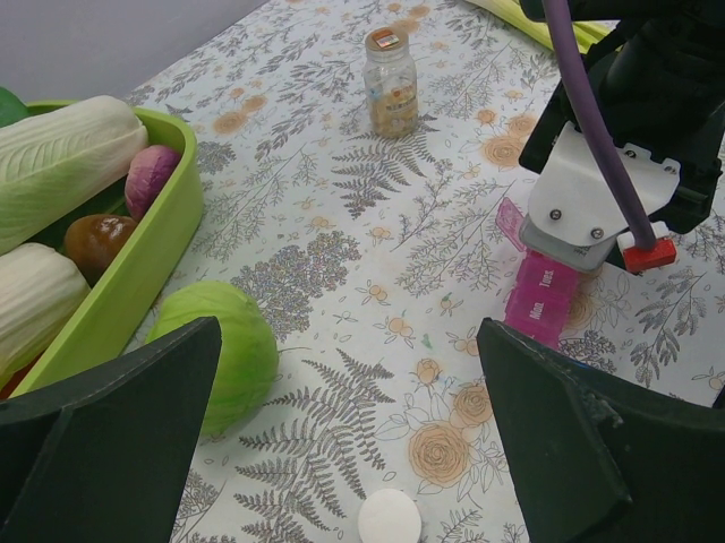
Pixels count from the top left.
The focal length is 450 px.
Looking at this photo, what's the depth of the surface at [264, 210] (m)? Reply in plain English. The scene depth at the surface at [264, 210] is 0.436m.
What's the depth to the surface at [530, 45] (m)? Reply in plain English. Relative to the camera, the surface at [530, 45] sits at a depth of 0.514m.
I'm trying to figure out if the surface at [118, 475] or the surface at [428, 344] is closer to the camera. Which? Reply in plain English. In the depth comparison of the surface at [118, 475] and the surface at [428, 344], the closer one is the surface at [118, 475].
